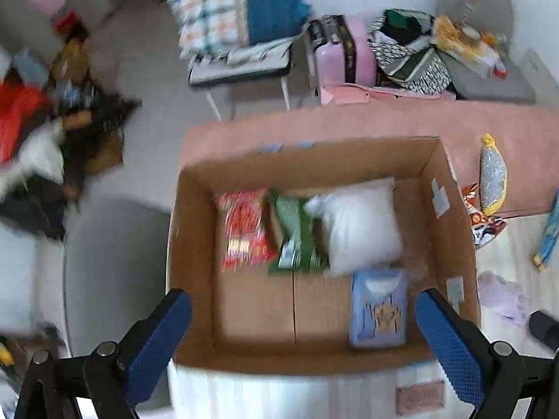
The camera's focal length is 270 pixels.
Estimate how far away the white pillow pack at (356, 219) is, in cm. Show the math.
Physical span ≈ 11.0 cm
Opposite edges: (347, 186), (369, 267)
Span in the image = √((369 - 347)² + (267 - 186)²) = 84 px
Distance = focal length · physical span / span in the image = 270 · 11.0 / 84 = 35.4 cm
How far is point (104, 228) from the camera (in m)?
0.375
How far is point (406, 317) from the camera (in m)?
0.321
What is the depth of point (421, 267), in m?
0.359
